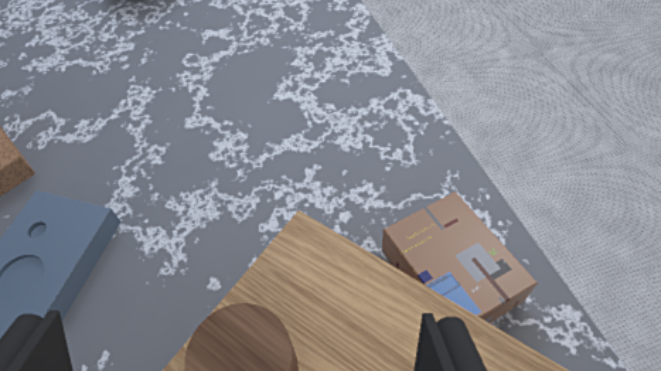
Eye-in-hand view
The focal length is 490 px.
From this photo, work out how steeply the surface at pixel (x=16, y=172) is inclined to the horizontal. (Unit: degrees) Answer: 90°
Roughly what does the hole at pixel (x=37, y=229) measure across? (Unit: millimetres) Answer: 14mm
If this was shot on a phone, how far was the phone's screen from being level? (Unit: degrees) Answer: 35°
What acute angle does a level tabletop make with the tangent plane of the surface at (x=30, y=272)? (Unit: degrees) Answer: 0°
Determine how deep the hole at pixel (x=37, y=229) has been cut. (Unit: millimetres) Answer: 5mm
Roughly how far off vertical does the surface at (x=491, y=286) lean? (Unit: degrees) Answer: 90°
